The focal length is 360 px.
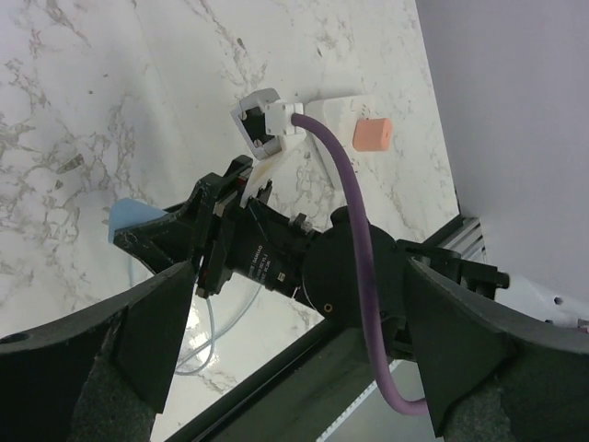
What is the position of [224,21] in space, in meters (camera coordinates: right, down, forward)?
(-0.089, -0.236, 0.421)

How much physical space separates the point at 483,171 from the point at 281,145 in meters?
0.67

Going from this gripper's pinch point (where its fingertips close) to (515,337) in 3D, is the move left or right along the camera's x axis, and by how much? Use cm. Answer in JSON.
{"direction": "right", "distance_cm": 4.5}

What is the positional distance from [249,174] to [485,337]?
0.22 m

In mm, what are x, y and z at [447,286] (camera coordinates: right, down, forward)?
(45, 20, 110)

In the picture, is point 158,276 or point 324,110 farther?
point 324,110

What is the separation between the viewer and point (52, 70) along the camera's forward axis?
1.047 feet

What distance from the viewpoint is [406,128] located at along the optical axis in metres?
0.64

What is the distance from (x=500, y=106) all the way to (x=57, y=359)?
0.79 metres

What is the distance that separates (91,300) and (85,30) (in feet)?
0.83

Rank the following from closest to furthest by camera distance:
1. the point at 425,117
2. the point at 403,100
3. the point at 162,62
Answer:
the point at 162,62
the point at 403,100
the point at 425,117

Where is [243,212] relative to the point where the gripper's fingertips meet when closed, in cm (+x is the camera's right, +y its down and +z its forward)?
(-3.8, -2.6, 10.3)

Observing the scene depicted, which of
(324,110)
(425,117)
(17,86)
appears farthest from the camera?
(425,117)

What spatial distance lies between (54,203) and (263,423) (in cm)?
35.1

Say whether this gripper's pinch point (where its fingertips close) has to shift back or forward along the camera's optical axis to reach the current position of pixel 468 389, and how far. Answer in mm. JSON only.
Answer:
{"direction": "back", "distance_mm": 60}

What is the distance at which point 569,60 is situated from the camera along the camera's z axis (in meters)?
0.58

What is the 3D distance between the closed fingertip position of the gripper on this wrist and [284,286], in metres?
0.12

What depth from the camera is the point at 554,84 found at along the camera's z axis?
610mm

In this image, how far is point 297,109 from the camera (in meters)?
0.22

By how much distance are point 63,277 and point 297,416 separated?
34.3cm

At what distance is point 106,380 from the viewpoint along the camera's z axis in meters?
0.08

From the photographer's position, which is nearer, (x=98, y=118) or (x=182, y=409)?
(x=98, y=118)

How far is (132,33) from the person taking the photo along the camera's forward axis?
0.36 metres

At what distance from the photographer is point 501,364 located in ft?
0.25

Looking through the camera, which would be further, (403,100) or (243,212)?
(403,100)

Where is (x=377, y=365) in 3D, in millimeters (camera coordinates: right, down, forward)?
(34, 62, 157)

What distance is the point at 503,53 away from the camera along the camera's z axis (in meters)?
0.65
